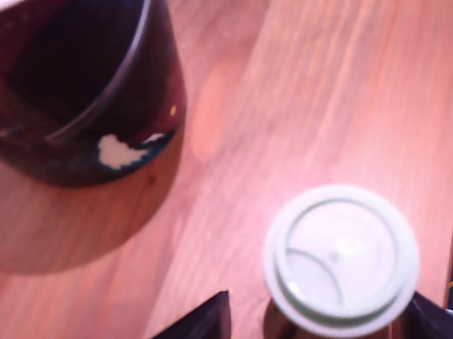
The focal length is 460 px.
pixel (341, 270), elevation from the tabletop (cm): 4.1
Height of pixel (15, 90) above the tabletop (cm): 5.7
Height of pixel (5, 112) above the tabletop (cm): 5.0
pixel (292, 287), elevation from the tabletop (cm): 4.2
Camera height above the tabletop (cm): 14.1
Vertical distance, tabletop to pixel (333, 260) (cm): 4.0
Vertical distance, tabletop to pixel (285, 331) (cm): 0.0
